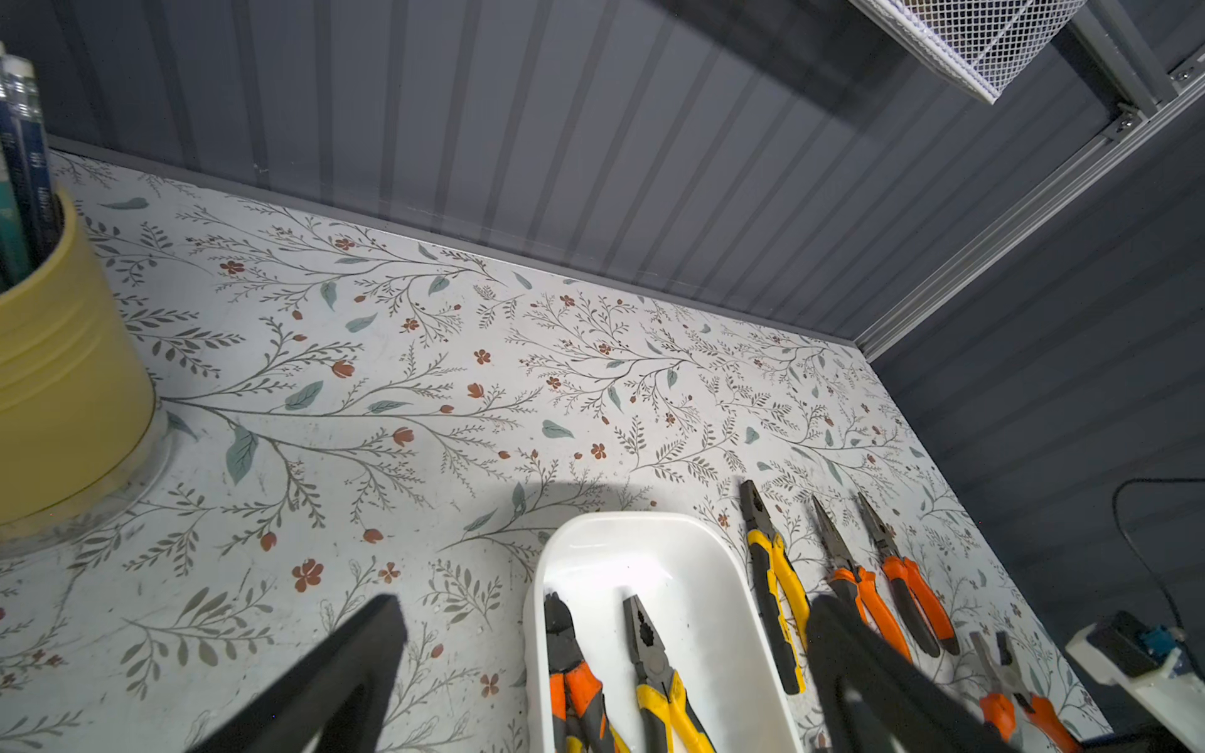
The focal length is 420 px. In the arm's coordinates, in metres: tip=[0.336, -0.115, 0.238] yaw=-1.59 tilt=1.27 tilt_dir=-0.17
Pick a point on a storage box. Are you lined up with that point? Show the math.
Storage box: at (705, 586)
Going straight down, the gripper lands at: (435, 732)
Offset right in the image: about 0.180 m
Offset up in the image: about 0.089 m
Image right, in the arm's axes = (cos(yaw), sin(yaw)) = (cos(-1.59), sin(-1.59)) = (-0.019, -1.000)
Image up, in the arm's axes = (-sin(yaw), cos(yaw)) = (1.000, -0.019)
Move = offset right * image right + offset up * image up = 0.180 * (-0.019, -1.000) + 0.089 * (1.000, -0.019) = (0.086, -0.182) m
Goal = tip + move = (0.336, -0.115) + (0.086, -0.182) = (0.422, -0.297) m
Length of the move = sqrt(0.086^2 + (-0.182)^2) = 0.201 m
Lined up (within 0.02 m)? 0.201 >= 0.02, so no
